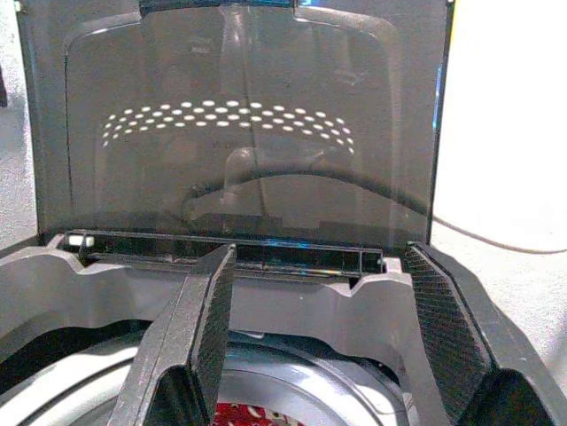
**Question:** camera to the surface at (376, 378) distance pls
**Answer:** About 38.9 centimetres.

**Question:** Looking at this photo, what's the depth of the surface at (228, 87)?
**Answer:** Maybe 35.7 centimetres.

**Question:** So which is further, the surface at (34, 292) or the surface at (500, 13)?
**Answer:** The more distant is the surface at (500, 13).

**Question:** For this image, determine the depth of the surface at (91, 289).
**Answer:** The depth is 38.3 centimetres.

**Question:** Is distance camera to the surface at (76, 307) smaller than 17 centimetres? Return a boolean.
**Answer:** False

